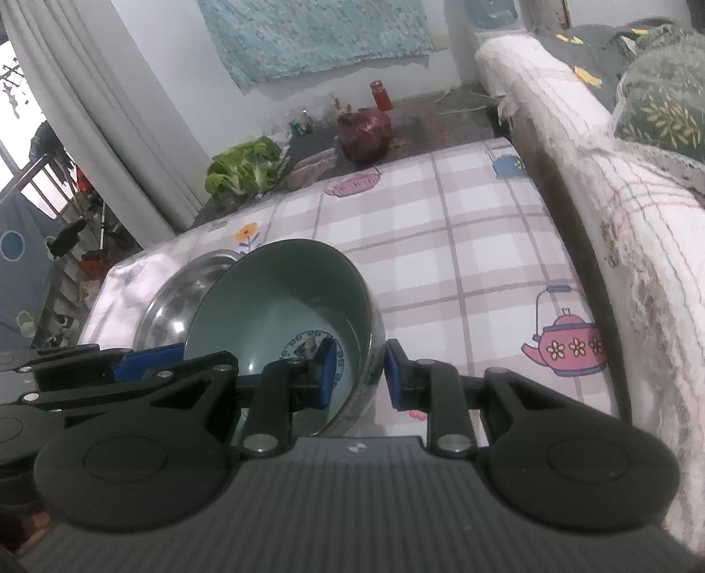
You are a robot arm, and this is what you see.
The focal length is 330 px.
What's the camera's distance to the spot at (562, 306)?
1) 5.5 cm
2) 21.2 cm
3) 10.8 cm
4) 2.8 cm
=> 2)
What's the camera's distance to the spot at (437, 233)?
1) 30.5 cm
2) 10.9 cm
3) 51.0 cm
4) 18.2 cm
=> 1)
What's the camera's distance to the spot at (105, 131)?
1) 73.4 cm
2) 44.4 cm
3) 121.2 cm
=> 3)
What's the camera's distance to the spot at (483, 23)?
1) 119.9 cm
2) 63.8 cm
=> 1)
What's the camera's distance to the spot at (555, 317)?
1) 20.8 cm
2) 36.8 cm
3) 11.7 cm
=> 1)
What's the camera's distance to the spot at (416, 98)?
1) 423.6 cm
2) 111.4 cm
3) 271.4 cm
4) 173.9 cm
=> 4)
